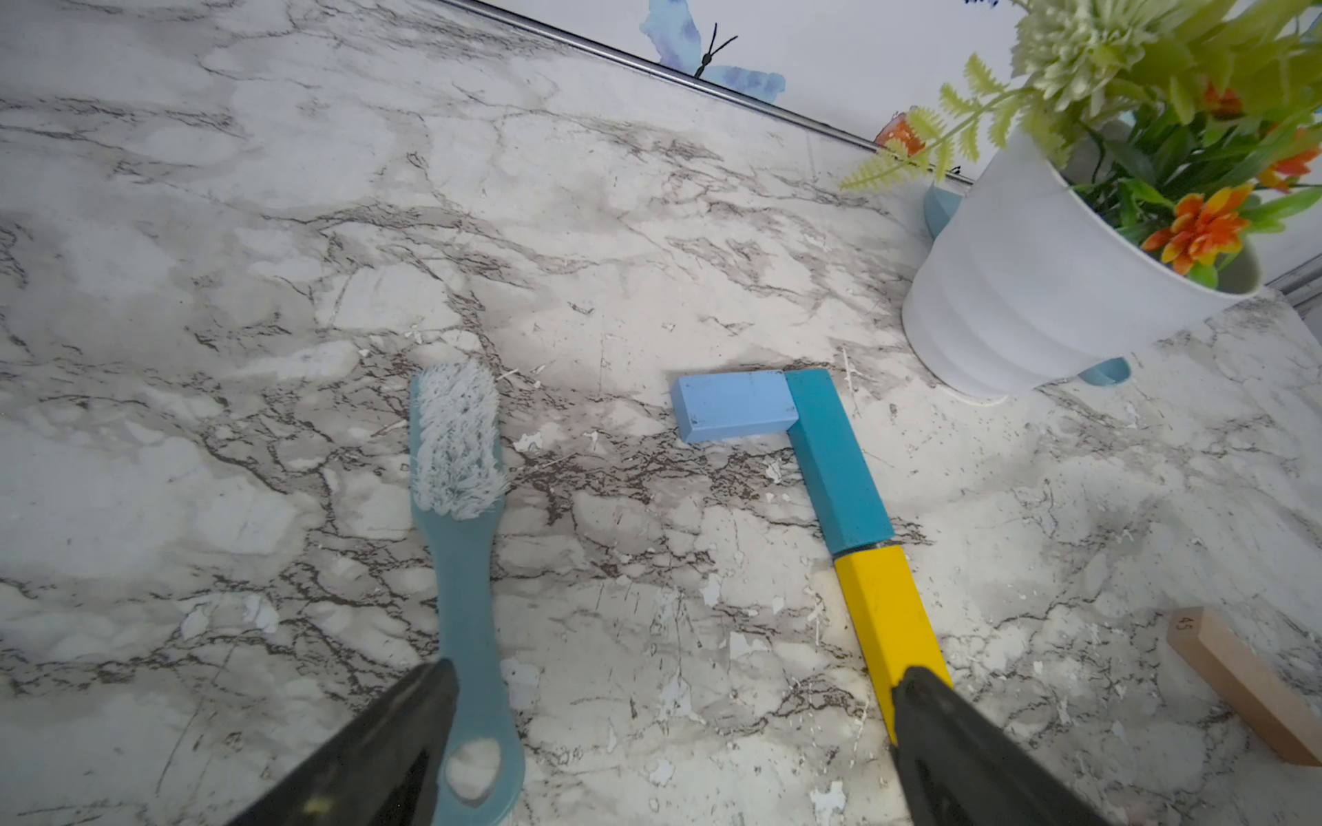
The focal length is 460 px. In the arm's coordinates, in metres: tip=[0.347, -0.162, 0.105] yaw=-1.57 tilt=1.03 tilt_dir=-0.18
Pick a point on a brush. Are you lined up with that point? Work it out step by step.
Brush: at (461, 483)
Going straight down, the gripper lands at: (595, 696)
Offset right in the image: about -0.060 m
Offset up in the image: about 0.068 m
Image right, in the arm's axes = (cos(yaw), sin(yaw)) = (cos(-1.57), sin(-1.57)) = (0.001, -1.000)
Image up, in the arm's axes = (-sin(yaw), cos(yaw)) = (1.000, 0.001)
Move = offset right * image right + offset up * image up = -0.060 * (0.001, -1.000) + 0.068 * (1.000, 0.001) = (0.068, 0.060) m
Target = tip + move = (0.347, -0.162) + (0.068, 0.060) = (0.415, -0.102) m
Distance to move = sqrt(0.068^2 + 0.060^2) = 0.091 m
Lined up (within 0.02 m)? 0.091 >= 0.02, so no
